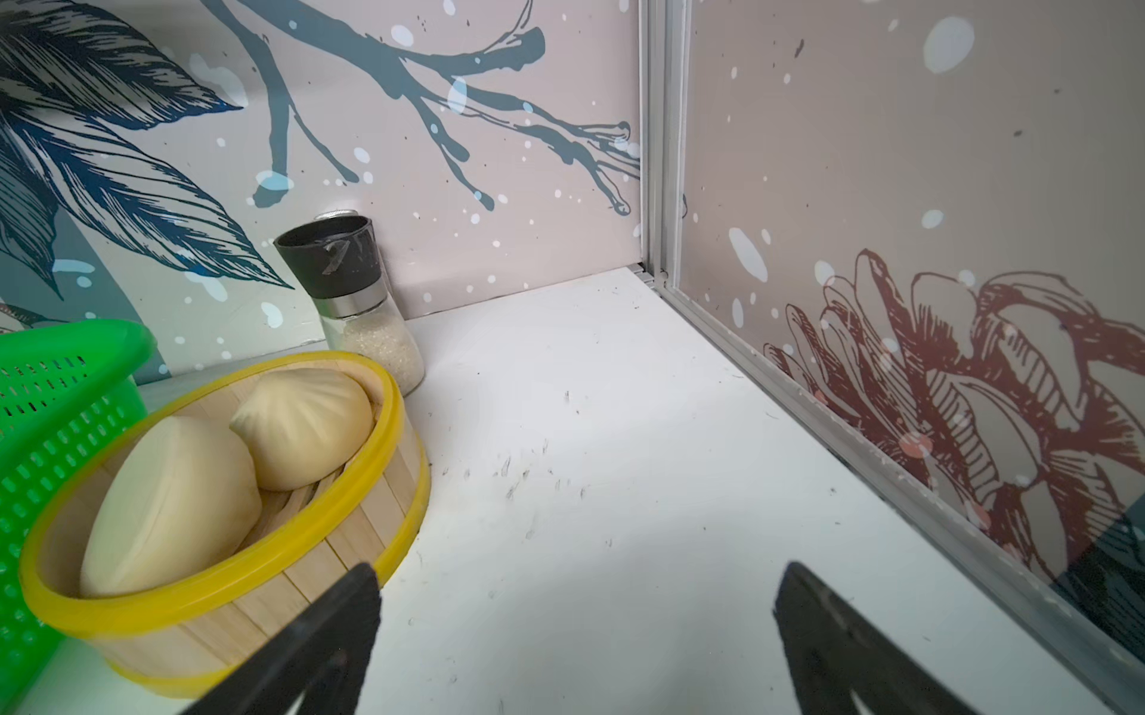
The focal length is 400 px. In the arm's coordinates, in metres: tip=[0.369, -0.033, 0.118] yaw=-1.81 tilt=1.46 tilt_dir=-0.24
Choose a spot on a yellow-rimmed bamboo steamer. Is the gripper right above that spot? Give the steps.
Yellow-rimmed bamboo steamer: pixel (384, 544)
Spot straight below the gripper: below the picture
Offset right in the picture ≈ -0.106 m
Offset up in the picture ≈ 0.073 m
Picture right, in the arm's axes = (cos(yaw), sin(yaw)) = (cos(-1.81), sin(-1.81)) = (-0.237, -0.972)
Picture up, in the arm's axes = (-sin(yaw), cos(yaw)) = (0.972, -0.237)
Move = offset right × picture right + offset up × picture up = -0.106 × (-0.237, -0.972) + 0.073 × (0.972, -0.237) = (0.096, 0.086) m
Goal = tip + move = (0.369, -0.033) + (0.096, 0.086) = (0.465, 0.053) m
Length of the move = √(0.096² + 0.086²) = 0.129 m
Lined up (within 0.02 m)? 0.129 ≥ 0.02, so no
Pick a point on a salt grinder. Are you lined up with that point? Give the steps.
Salt grinder: pixel (355, 296)
Spot straight below the gripper: below the picture
Offset right in the picture ≈ -0.158 m
Offset up in the picture ≈ 0.205 m
Picture right, in the arm's axes = (cos(yaw), sin(yaw)) = (cos(-1.81), sin(-1.81)) = (-0.237, -0.972)
Picture up, in the arm's axes = (-sin(yaw), cos(yaw)) = (0.972, -0.237)
Move = offset right × picture right + offset up × picture up = -0.158 × (-0.237, -0.972) + 0.205 × (0.972, -0.237) = (0.237, 0.105) m
Goal = tip + move = (0.369, -0.033) + (0.237, 0.105) = (0.606, 0.072) m
Length of the move = √(0.237² + 0.105²) = 0.259 m
Lined up (within 0.02 m)? 0.259 ≥ 0.02, so no
